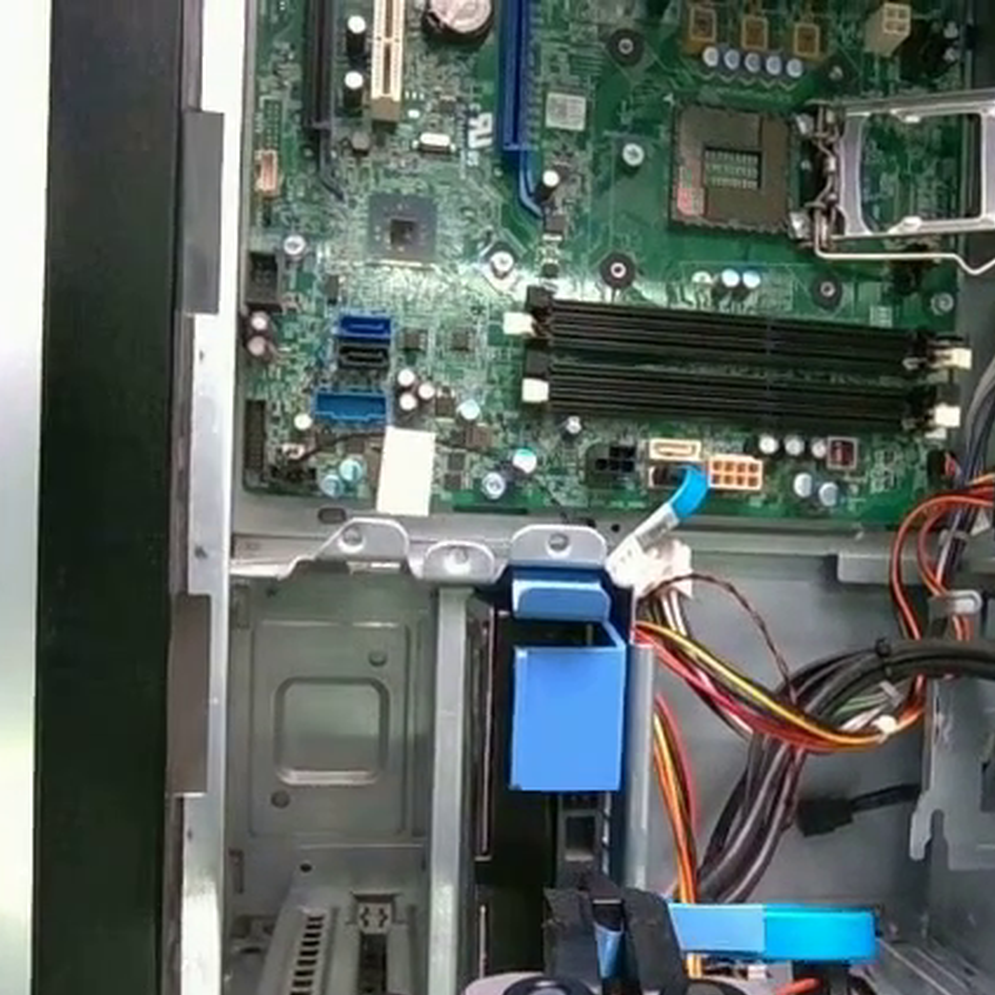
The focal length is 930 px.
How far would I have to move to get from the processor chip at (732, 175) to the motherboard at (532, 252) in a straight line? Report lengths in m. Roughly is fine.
0.08m

